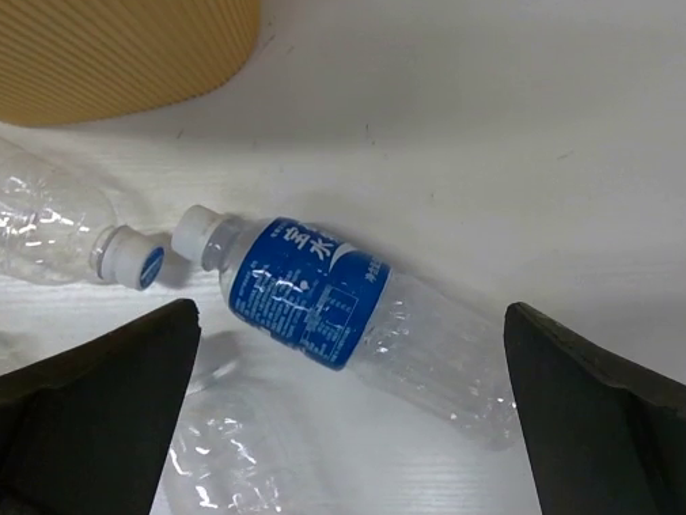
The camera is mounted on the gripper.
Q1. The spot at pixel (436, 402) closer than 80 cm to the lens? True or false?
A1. True

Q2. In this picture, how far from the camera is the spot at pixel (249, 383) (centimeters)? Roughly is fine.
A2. 32 cm, roughly.

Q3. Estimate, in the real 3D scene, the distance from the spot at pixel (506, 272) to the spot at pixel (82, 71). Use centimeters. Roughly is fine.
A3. Close to 25 cm.

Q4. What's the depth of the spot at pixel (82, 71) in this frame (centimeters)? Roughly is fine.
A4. Maybe 25 cm.

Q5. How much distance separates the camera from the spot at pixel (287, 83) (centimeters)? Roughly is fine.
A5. Roughly 33 cm from the viewpoint.

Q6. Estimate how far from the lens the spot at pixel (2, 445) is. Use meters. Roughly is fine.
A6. It's roughly 0.07 m from the lens.

